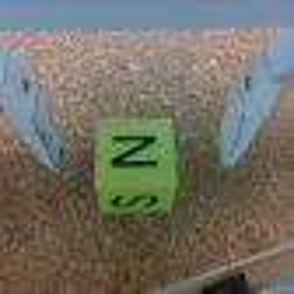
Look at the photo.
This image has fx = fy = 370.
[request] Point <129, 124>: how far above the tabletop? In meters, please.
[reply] It's 0.035 meters up.
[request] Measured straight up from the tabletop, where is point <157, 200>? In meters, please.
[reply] It's 0.018 meters up.
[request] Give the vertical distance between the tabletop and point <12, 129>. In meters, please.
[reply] Its height is 0.000 meters.
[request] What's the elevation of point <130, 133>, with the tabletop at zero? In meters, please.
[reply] Its height is 0.035 meters.
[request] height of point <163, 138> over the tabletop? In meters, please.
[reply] It's 0.035 meters up.
